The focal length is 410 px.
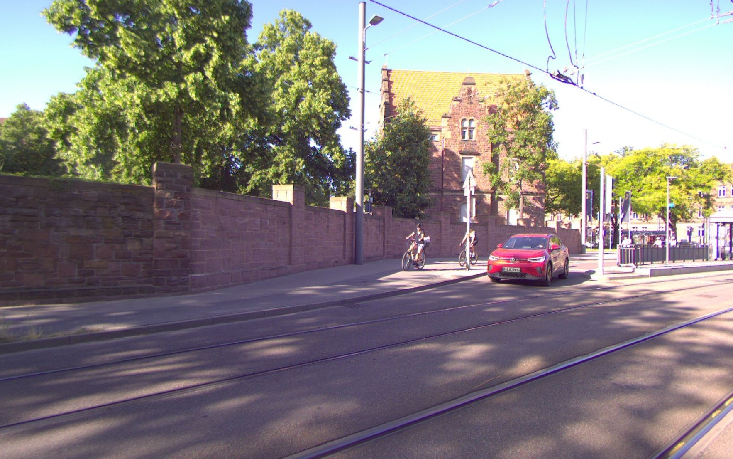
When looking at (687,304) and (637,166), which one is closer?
(687,304)

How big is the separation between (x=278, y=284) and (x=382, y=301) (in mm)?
2798

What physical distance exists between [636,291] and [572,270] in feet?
18.4

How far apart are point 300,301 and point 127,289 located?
3.59 m

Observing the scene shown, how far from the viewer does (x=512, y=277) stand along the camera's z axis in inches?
566

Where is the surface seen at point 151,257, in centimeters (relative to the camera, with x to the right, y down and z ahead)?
(-459, 57, 867)

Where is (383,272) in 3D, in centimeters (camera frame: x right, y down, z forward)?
(55, 137, 1360)

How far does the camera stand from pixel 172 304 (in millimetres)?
7636

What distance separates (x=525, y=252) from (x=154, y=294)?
10.7 meters

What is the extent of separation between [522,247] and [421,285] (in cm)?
415

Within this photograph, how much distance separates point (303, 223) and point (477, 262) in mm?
9468

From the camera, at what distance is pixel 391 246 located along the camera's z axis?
71.7ft

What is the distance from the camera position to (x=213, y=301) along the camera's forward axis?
792 centimetres

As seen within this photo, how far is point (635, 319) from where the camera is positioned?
754 centimetres

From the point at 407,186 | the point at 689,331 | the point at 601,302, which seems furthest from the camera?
the point at 407,186

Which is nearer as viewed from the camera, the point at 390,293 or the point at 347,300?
the point at 347,300

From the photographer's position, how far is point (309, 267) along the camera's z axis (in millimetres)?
13757

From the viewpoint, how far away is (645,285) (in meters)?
12.9

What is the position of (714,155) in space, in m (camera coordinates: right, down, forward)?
(39.46, -8.08, 46.86)

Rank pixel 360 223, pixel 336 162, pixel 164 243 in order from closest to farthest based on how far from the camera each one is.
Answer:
pixel 164 243, pixel 360 223, pixel 336 162

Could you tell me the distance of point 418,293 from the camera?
10400mm

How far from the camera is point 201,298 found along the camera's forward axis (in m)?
8.19

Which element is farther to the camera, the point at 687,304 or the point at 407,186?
the point at 407,186
